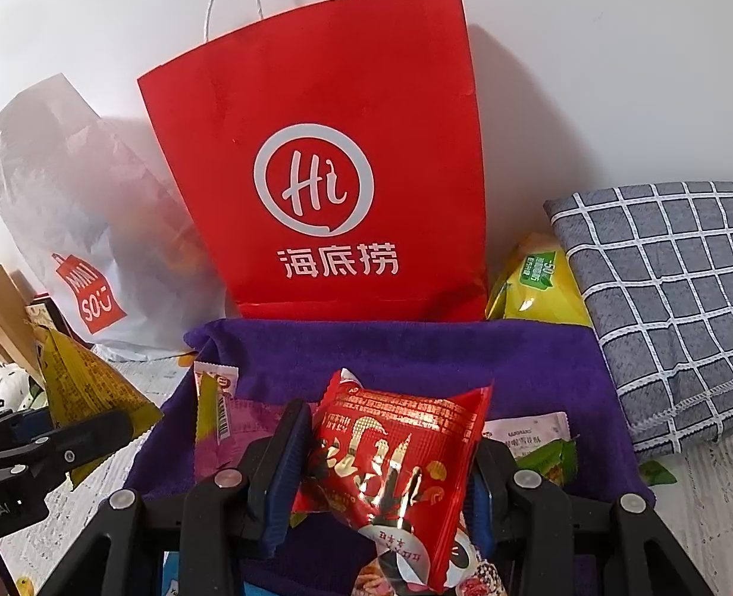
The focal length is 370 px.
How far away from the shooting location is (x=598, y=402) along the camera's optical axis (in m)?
0.198

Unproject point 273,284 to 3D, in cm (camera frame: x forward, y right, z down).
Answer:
(30.5, -7.9, -1.1)

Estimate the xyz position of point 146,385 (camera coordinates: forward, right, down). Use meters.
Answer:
(0.335, -0.238, 0.091)

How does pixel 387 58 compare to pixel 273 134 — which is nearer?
pixel 387 58

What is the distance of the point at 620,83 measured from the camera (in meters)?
0.234

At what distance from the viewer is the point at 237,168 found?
0.234 m

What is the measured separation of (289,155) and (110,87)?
0.307 metres

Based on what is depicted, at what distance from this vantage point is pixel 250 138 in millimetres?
218

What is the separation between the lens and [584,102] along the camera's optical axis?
0.257 meters

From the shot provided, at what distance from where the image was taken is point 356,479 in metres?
0.084

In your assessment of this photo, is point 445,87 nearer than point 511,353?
Yes

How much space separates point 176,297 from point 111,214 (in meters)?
0.103

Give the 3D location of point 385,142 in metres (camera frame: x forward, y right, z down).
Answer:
(0.208, 0.011, -0.094)

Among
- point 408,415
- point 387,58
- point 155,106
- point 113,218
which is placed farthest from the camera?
point 113,218

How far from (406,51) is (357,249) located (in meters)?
0.141

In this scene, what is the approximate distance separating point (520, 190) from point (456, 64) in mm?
186

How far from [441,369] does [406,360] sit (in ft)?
0.098

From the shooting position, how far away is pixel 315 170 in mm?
227

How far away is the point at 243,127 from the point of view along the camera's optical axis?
0.213 meters

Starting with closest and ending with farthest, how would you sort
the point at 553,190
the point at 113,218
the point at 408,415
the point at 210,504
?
the point at 210,504 → the point at 408,415 → the point at 113,218 → the point at 553,190

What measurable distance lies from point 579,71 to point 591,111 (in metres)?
0.041

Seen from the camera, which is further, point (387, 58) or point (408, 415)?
point (387, 58)

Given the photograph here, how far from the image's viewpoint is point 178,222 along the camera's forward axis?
317mm
